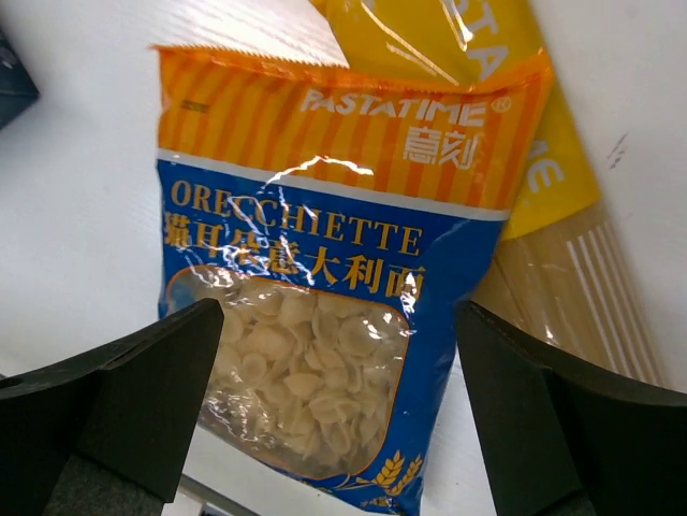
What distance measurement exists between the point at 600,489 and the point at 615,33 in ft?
0.655

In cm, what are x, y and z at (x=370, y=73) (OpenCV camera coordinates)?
(0.9, -8.8, 20.4)

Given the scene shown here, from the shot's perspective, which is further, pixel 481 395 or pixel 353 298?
pixel 353 298

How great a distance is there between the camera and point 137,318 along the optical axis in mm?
297

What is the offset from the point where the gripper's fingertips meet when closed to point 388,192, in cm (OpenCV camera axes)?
(2.0, -4.4, 2.2)

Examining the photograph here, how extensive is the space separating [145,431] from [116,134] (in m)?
0.222

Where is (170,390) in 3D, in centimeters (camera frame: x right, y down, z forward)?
(-4.8, 3.6, 11.0)

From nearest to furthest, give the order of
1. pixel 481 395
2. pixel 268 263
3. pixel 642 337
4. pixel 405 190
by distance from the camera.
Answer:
pixel 481 395, pixel 405 190, pixel 268 263, pixel 642 337

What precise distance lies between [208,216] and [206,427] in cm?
13.9

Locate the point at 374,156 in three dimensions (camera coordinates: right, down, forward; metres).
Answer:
(0.008, -0.040, 0.170)

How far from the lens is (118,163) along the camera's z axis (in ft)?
0.870

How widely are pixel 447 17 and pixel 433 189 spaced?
0.078 meters

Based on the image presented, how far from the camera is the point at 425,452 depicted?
23.3 centimetres

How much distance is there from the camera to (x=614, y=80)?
0.633 ft

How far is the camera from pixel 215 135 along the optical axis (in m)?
0.190

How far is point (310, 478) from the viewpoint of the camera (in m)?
0.240

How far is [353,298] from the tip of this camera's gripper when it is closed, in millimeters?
40

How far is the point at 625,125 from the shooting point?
19.7cm

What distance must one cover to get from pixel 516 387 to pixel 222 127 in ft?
0.528

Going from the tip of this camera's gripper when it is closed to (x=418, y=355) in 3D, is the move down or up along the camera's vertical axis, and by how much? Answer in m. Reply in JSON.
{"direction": "down", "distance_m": 0.028}

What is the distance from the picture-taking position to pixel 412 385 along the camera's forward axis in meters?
0.206

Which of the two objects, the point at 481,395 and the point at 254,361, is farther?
the point at 254,361

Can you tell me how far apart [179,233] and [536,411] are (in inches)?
6.69

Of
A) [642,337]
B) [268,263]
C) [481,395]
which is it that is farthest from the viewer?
[642,337]

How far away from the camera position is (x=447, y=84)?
187mm

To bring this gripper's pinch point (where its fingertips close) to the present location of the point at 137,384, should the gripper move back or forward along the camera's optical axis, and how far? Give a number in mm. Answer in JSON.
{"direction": "back", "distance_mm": 56}

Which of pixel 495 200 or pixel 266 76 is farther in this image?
pixel 266 76
